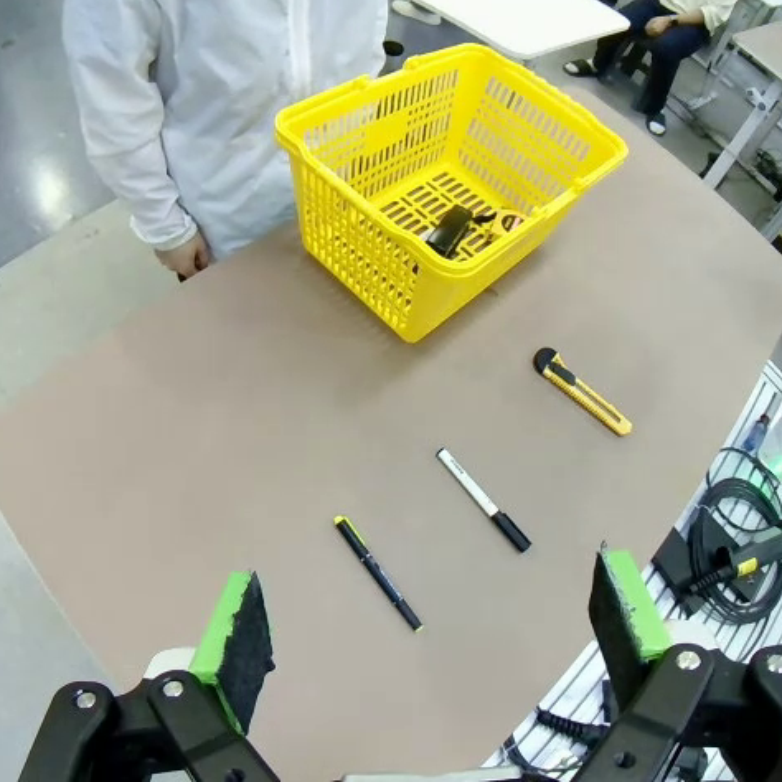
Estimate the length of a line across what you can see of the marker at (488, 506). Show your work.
Physical span ≈ 13.7 cm
Endpoints: (438, 450), (526, 548)
Apparent span = √((526 - 438)² + (548 - 450)²) = 132 px
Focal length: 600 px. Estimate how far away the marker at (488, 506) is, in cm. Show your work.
Distance = focal length · physical span / apparent span = 600 · 13.7 / 132 = 62.3 cm
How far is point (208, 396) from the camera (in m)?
0.605
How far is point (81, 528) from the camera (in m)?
0.519
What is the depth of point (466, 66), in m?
0.689
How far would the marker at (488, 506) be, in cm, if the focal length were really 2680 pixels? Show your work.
Distance = focal length · physical span / apparent span = 2680 · 13.7 / 132 = 278.2 cm
